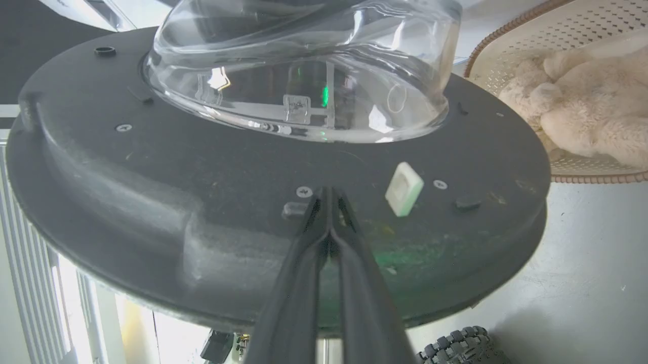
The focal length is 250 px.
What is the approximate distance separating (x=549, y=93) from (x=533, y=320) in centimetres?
46.4

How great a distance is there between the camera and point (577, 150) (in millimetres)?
341

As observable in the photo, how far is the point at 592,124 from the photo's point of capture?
30.9 centimetres

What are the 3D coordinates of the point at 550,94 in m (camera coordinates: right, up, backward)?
(0.316, 0.117, -0.324)

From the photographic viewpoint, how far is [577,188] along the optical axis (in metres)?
0.411

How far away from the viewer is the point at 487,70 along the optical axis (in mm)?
445

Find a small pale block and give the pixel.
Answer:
(403, 188)

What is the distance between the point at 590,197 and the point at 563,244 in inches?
4.05

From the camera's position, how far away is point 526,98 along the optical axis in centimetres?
35.7

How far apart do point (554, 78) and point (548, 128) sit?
78mm

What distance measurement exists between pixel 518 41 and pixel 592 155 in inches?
8.39

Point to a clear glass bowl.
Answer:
[303,75]

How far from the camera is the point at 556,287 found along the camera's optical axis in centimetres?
45.0

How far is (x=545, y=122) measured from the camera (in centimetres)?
36.6

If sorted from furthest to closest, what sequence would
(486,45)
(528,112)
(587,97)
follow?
(486,45) > (528,112) > (587,97)

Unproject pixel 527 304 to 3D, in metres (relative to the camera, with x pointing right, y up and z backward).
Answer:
(0.442, -0.267, -0.503)

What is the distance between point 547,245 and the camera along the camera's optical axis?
46.5 cm

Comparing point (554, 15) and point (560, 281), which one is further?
point (560, 281)

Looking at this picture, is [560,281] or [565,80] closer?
[565,80]
